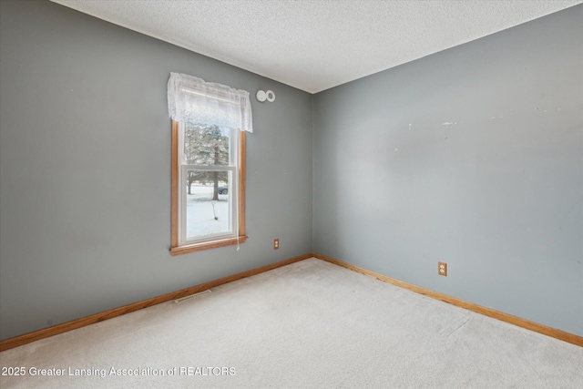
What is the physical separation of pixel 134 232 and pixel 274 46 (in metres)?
2.03

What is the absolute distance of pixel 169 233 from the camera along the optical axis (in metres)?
2.35

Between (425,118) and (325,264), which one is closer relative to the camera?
(425,118)

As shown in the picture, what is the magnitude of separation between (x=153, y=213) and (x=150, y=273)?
523 mm

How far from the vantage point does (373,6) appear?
181 centimetres

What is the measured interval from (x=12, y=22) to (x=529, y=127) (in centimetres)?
364

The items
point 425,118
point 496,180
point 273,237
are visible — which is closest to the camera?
point 496,180

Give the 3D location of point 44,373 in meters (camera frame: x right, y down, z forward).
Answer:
(-1.39, 1.01, 1.45)

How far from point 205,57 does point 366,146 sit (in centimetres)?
193

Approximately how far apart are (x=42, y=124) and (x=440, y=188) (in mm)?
3182

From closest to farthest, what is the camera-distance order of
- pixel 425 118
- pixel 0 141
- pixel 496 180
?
pixel 0 141 → pixel 496 180 → pixel 425 118

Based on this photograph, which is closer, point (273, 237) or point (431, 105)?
point (431, 105)

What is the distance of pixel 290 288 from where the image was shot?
263 centimetres

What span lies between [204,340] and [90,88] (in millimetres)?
2009

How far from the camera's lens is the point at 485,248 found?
2.17 meters

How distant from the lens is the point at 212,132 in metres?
2.63

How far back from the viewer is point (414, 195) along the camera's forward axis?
261 cm

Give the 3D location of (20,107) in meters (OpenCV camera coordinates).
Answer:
(-1.77, -0.57, 1.69)

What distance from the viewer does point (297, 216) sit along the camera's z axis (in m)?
3.45

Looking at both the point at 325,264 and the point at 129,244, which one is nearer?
the point at 129,244

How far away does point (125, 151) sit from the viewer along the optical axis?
2092mm

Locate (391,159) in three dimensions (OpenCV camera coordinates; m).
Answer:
(1.07, -0.37, 2.79)

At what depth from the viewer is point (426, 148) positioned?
2.51 meters
